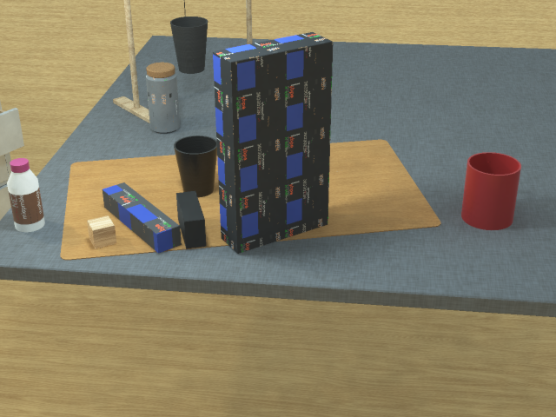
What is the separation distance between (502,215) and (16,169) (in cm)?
81.3

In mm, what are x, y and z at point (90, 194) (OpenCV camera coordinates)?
(-344, -26, 1540)

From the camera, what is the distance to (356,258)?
134.8 centimetres

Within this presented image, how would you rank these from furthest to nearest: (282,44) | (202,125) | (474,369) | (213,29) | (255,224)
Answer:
(213,29), (474,369), (202,125), (255,224), (282,44)

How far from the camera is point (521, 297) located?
49.27 inches

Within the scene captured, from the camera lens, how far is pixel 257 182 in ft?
4.32

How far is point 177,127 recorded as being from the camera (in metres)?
1.78

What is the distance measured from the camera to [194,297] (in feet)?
8.22

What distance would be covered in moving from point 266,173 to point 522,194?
1.688 ft

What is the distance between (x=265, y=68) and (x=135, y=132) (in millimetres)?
622

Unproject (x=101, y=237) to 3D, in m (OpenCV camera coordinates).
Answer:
(-0.289, 0.048, 1.368)

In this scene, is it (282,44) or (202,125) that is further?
(202,125)

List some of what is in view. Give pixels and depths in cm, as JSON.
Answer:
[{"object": "cup", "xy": [190, 43], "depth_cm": 181.9}]

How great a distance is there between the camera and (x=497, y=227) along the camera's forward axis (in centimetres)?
142.0

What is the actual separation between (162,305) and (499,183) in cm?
134.1

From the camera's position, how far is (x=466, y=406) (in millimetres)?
2093

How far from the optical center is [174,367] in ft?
7.31

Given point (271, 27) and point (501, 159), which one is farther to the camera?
point (271, 27)
